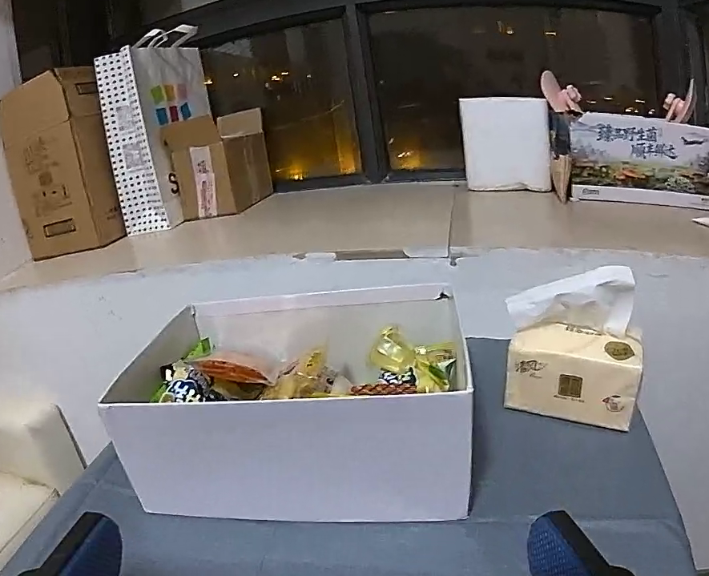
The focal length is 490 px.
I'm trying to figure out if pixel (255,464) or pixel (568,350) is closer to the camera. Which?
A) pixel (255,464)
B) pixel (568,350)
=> A
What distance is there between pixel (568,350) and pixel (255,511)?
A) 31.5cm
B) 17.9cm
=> A
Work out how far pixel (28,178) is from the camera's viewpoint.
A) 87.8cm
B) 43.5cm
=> A
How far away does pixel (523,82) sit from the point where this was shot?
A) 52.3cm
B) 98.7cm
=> B
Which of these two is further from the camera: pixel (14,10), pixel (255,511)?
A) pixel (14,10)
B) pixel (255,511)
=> A
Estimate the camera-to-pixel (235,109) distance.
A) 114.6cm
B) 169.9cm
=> A
